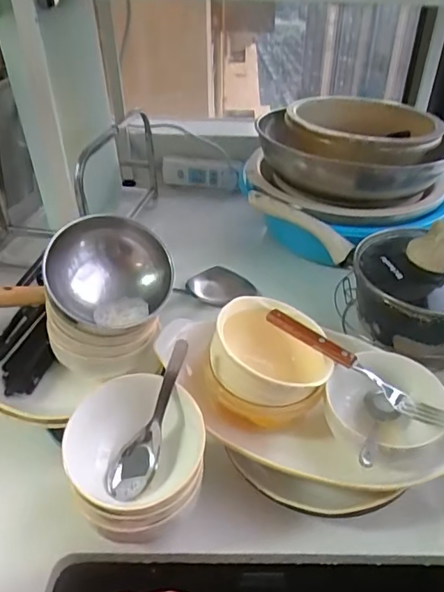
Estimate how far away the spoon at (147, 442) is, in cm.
42.6
